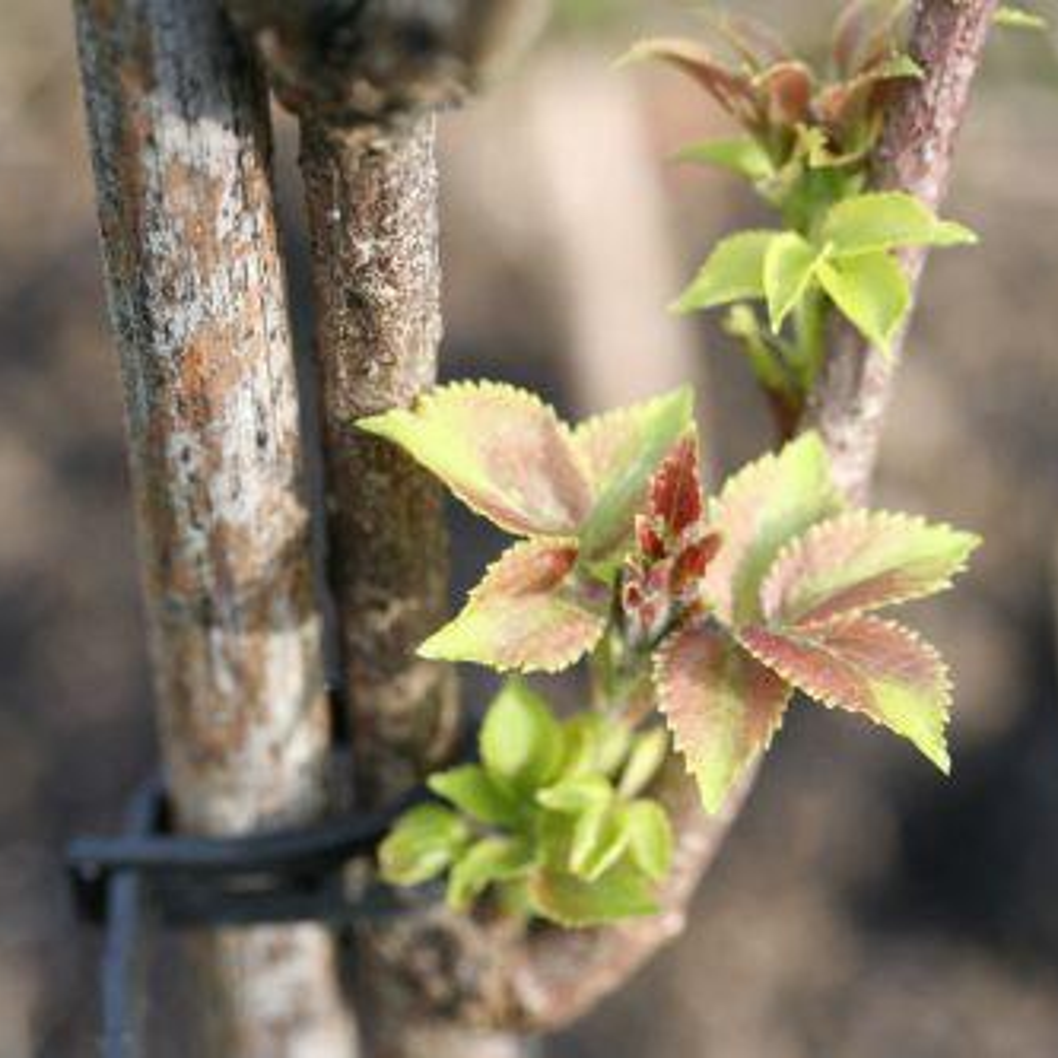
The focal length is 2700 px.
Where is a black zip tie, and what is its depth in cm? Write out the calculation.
Location: (217, 891)
Endpoints: (87, 919), (427, 799)
Size in the image = sqrt((427 - 87)^2 + (919 - 799)^2) = 361 px
True size: about 5.4 cm
Depth = focal length * true size / size in the image = 2700 * 5.4 / 361 = 40.4 cm
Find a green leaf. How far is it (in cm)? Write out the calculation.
Location: (497, 455)
Endpoints: (392, 411), (586, 506)
Size in the image = sqrt((586 - 392)^2 + (506 - 411)^2) = 216 px
True size: about 2.8 cm
Depth = focal length * true size / size in the image = 2700 * 2.8 / 216 = 35.0 cm
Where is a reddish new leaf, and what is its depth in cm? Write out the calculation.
Location: (865, 675)
Endpoints: (741, 630), (945, 710)
Size in the image = sqrt((945 - 741)^2 + (710 - 630)^2) = 219 px
True size: about 2.7 cm
Depth = focal length * true size / size in the image = 2700 * 2.7 / 219 = 33.3 cm
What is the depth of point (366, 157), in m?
0.319
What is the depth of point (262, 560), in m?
0.367
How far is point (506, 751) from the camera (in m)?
0.386
